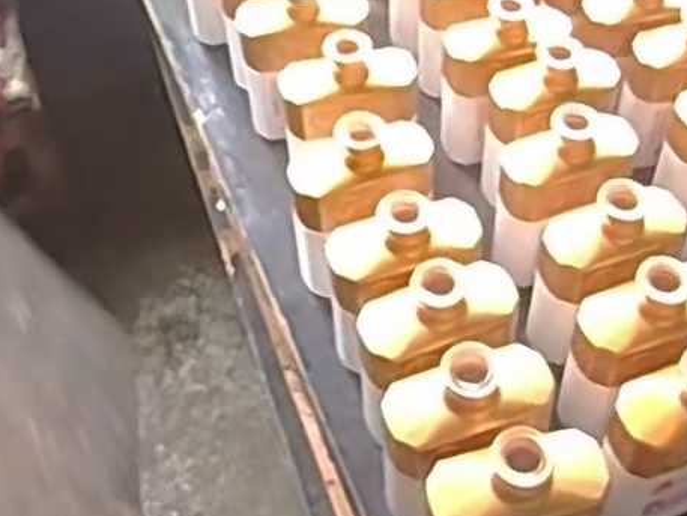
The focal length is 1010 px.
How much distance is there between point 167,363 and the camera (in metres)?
1.70

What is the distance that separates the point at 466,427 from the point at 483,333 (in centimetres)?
8.0

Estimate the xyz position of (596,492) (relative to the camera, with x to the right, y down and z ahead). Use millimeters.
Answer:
(161, 147, 634)

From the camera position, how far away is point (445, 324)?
2.318 feet

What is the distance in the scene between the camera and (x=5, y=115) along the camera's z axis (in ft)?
4.92

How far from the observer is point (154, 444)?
1.62m

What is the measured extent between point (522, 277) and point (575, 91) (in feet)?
0.56

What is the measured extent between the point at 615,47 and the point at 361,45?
25.3 centimetres

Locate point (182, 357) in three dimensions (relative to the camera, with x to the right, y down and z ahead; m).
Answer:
(-0.255, 0.157, 1.711)

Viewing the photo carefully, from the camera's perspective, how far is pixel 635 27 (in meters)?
0.91

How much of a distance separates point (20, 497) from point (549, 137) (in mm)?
459

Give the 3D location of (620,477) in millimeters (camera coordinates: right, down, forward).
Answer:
(197, 155, 709)

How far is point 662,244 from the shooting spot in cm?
76.2

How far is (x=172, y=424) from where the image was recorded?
163.8 centimetres

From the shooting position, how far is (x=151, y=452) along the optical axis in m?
1.61

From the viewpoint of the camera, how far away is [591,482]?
64.0cm
